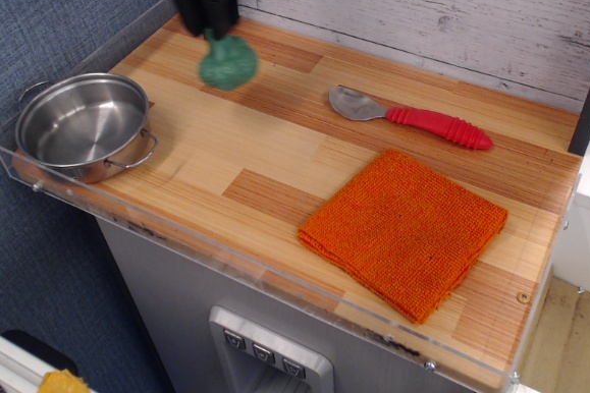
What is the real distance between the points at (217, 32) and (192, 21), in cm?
2.3
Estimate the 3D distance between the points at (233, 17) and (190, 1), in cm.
3.4
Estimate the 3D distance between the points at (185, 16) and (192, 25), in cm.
0.9
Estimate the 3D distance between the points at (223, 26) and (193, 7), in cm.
3.0
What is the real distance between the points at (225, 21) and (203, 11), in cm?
3.5
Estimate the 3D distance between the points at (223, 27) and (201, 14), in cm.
3.2
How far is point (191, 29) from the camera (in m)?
0.46
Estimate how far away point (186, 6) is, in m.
0.45
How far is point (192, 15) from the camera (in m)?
0.46
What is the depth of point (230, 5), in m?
0.46
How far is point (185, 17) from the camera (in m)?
0.46
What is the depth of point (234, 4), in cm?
45.9
